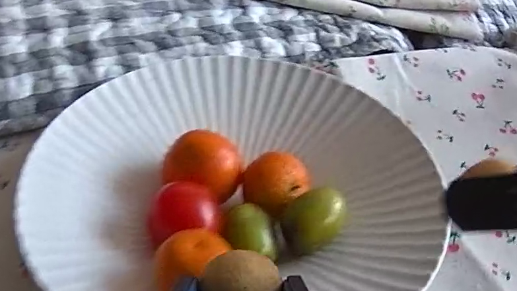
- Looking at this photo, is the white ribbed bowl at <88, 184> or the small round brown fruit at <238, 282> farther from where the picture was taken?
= white ribbed bowl
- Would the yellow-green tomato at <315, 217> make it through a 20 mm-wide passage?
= No.
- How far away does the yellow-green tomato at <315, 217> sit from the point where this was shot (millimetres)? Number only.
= 232
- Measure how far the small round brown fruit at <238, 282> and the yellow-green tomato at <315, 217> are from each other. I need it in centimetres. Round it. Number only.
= 10
